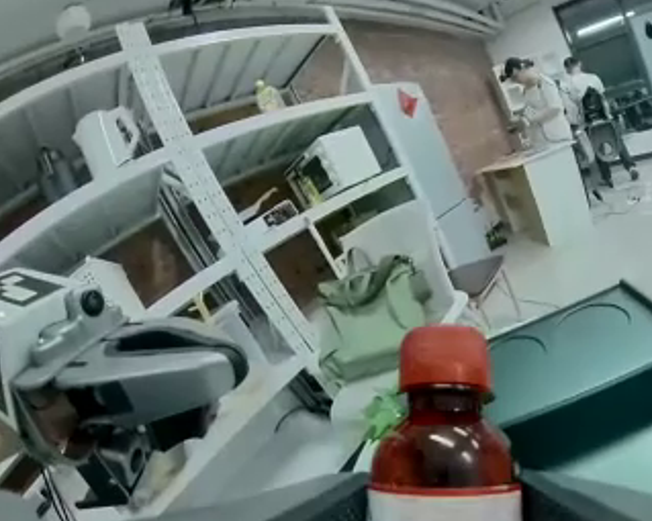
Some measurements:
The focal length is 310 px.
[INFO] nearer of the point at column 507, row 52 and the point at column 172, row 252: point at column 172, row 252
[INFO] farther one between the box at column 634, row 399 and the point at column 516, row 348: point at column 516, row 348
